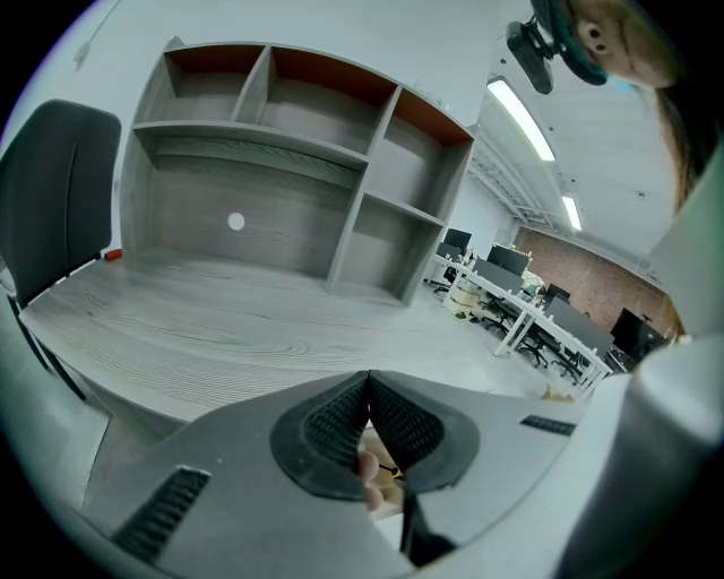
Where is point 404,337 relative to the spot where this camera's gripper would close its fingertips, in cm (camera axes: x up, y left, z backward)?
(-5.9, -8.5, -26.3)

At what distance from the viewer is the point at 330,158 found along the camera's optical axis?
0.362 metres

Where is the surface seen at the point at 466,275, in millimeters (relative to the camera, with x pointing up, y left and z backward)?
(208, -1708, -2578)

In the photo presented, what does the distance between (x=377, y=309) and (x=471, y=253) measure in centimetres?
293.9

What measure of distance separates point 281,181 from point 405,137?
385 mm

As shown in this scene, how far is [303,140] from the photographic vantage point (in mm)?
270

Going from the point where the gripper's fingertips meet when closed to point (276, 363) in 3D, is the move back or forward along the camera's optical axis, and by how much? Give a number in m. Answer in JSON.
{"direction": "forward", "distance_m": 0.101}

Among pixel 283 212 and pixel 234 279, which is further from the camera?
pixel 283 212

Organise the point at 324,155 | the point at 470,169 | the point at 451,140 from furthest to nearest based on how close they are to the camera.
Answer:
the point at 470,169 → the point at 451,140 → the point at 324,155

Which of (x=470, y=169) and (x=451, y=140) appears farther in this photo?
(x=470, y=169)

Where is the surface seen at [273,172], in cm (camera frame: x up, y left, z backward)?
(30.9, 24.1, -37.5)

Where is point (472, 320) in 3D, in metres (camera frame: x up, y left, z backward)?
(-0.567, -1.880, -2.640)

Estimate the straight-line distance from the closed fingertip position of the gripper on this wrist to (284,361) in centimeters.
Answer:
17.1

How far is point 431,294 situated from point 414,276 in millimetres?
2980

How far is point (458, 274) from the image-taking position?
2.610 m

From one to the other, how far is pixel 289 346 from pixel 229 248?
395 millimetres

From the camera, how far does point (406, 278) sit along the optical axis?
1.883ft

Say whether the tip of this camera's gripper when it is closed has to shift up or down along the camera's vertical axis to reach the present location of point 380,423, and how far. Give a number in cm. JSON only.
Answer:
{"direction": "down", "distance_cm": 2.9}

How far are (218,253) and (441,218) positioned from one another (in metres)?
0.671

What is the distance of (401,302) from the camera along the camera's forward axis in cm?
55.5

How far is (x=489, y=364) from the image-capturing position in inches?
62.89

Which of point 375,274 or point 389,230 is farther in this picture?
point 375,274

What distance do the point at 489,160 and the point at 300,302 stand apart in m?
3.919

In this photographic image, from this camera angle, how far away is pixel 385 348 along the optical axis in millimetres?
318

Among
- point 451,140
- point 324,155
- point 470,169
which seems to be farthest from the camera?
point 470,169

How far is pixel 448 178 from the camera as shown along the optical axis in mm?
433

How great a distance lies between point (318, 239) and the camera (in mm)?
495
